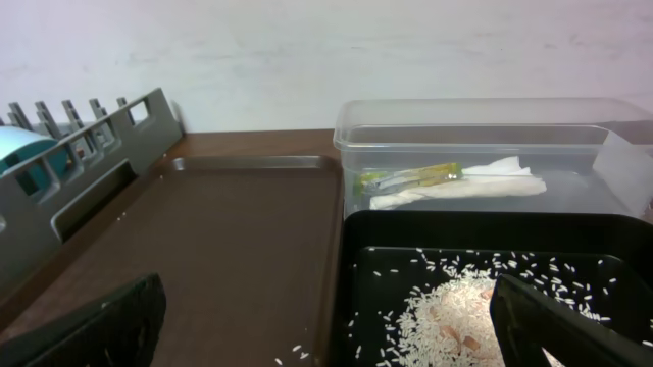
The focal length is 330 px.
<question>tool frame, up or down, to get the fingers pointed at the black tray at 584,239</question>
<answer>Down</answer>
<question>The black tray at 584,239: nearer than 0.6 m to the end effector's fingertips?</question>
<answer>Yes</answer>
